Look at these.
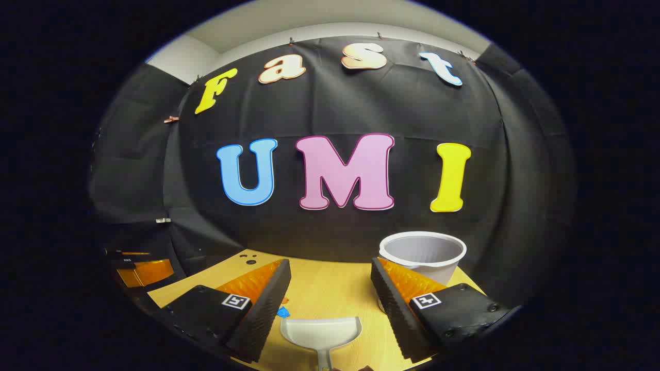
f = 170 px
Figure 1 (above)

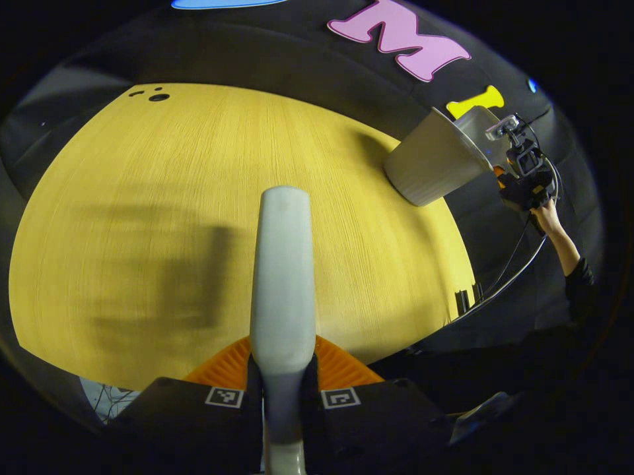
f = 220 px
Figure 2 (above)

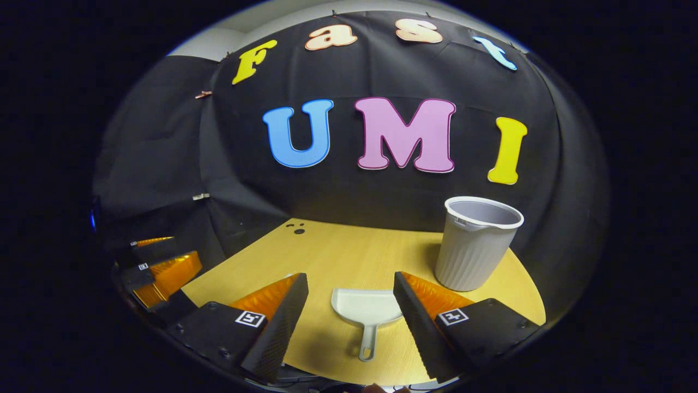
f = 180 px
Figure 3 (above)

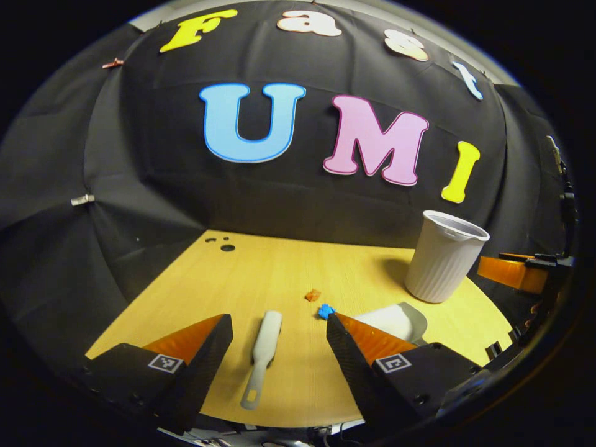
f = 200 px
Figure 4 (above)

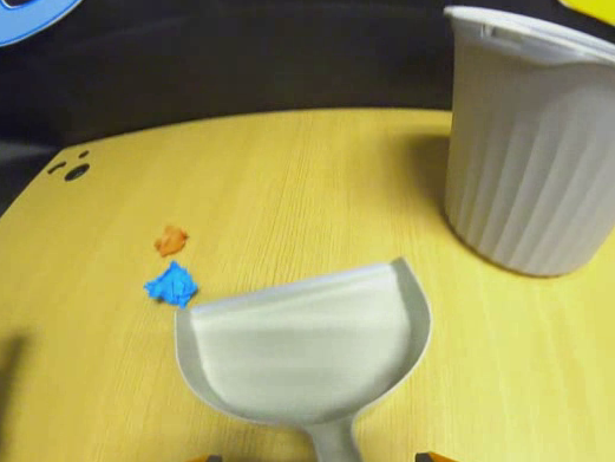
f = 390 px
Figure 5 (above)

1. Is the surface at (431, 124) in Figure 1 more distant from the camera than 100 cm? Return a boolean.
false
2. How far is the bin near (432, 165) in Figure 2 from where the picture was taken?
about 38.4 cm
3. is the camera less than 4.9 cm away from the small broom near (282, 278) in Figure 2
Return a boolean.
false
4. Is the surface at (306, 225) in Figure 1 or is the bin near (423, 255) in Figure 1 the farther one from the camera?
the surface at (306, 225) in Figure 1
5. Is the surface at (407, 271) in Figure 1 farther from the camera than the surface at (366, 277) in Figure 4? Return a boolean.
false
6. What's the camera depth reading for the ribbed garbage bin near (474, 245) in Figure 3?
about 25.0 cm
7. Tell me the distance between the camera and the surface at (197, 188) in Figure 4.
about 62.3 cm
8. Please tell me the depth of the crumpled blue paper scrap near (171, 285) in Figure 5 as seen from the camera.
about 34.3 cm
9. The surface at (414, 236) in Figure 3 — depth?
about 53.0 cm
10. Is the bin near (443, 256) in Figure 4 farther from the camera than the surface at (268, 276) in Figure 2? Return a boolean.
true
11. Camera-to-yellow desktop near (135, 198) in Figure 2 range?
about 18.8 cm
